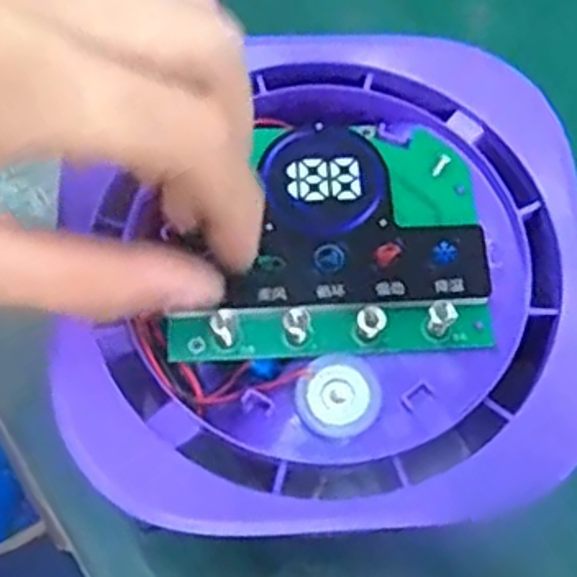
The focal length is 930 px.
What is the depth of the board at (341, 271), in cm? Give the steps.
Opposite edges: (164, 321), (490, 321)
True size ~ 8.5 cm
Size in pixels = 490 - 164 = 326 px
Depth = focal length * true size / size in pixels = 930 * 8.5 / 326 = 24.2 cm
